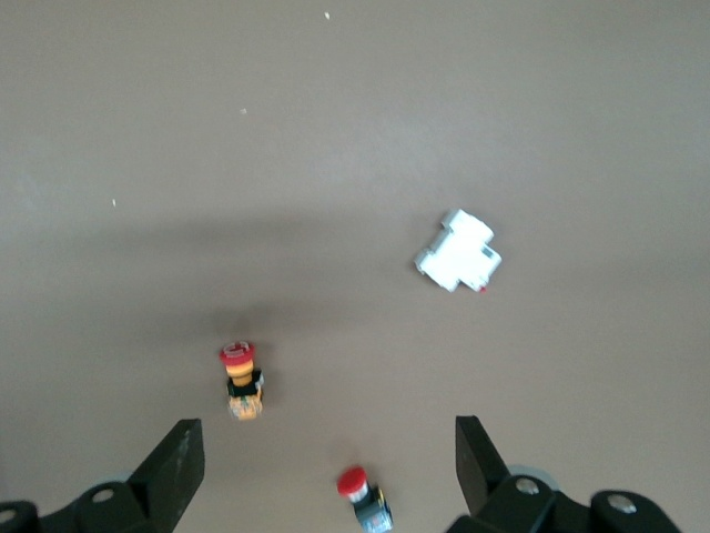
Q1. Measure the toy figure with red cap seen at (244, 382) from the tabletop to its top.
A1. Approximately 3.1 centimeters.

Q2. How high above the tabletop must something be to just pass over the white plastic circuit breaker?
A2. Approximately 3.5 centimeters.

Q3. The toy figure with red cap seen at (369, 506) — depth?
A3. Approximately 50.4 centimeters.

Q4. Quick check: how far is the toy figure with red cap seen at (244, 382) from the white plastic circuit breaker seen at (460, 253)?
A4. Approximately 27.0 centimeters.

